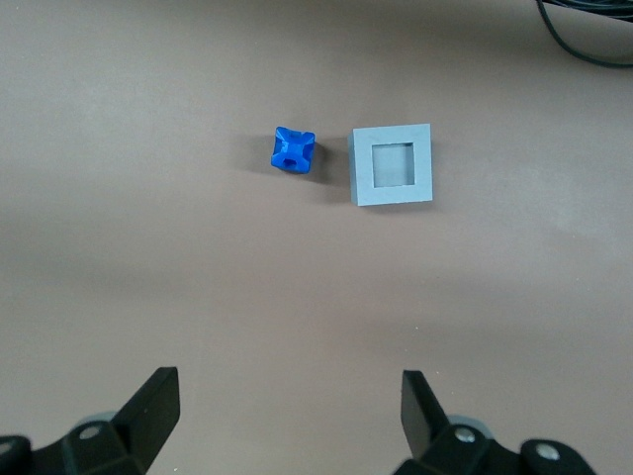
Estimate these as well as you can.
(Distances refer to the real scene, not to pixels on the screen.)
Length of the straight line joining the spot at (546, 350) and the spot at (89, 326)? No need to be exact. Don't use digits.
six hundred seventy-one millimetres
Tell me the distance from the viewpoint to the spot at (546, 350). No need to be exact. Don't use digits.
five hundred sixty-nine millimetres
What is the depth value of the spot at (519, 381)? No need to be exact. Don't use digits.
five hundred seventy-four millimetres
